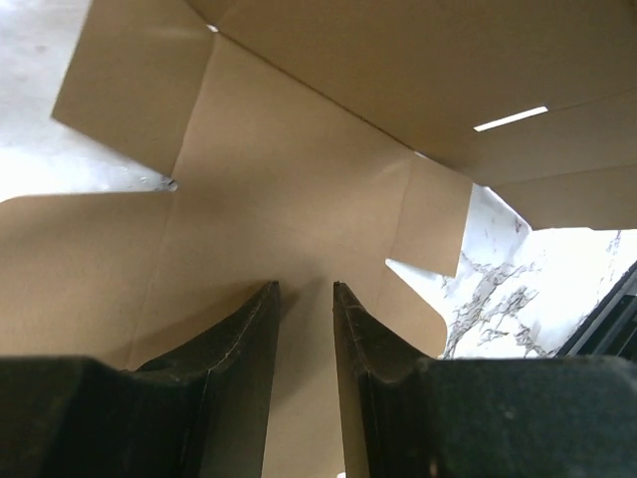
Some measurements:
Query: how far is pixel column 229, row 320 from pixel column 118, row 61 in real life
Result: Roughly 3.5 inches.
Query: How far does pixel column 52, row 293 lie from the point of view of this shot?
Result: Roughly 4.5 inches.
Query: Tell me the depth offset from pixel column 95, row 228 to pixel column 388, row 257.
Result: Roughly 2.7 inches.
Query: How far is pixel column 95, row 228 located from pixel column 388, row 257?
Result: Roughly 4.9 inches.
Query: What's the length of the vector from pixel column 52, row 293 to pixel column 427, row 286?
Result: Roughly 6.4 inches.
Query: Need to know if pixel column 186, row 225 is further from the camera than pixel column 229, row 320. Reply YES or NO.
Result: YES.
